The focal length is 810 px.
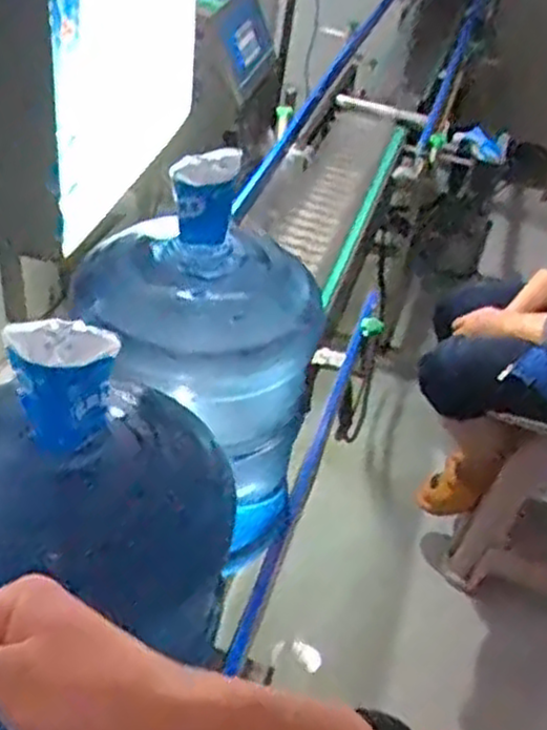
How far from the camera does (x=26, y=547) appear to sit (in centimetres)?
62.4

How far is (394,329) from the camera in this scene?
2514 millimetres

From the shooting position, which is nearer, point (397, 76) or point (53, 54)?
point (53, 54)

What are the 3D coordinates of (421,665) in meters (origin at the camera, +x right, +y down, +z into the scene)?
(0.368, 0.749, 2.043)

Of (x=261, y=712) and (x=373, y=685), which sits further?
(x=373, y=685)

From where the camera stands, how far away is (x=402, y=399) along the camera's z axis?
2359 millimetres

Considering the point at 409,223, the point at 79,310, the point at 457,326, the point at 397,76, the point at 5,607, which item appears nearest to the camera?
the point at 5,607

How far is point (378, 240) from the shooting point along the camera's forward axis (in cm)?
239.7

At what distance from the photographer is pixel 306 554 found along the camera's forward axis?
2.041 m

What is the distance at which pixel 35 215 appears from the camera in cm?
139.0

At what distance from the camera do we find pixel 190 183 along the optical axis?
77.8 centimetres

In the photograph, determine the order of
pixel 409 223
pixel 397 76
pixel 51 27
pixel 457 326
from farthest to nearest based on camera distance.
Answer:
1. pixel 397 76
2. pixel 409 223
3. pixel 457 326
4. pixel 51 27

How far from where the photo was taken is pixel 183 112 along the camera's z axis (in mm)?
1947

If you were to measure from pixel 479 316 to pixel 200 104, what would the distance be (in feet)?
3.321

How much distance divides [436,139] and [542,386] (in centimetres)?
81.9

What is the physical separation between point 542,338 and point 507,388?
0.371ft

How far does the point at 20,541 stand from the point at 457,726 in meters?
1.749

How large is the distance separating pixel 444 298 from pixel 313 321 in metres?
1.555

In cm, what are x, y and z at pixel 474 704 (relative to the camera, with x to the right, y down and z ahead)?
(48.7, 82.5, 199.8)

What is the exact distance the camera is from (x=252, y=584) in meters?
0.995

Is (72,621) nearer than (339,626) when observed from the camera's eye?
Yes

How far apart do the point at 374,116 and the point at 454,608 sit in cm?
124.8

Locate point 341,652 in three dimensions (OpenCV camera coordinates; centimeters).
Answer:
(17.2, 72.8, 206.4)
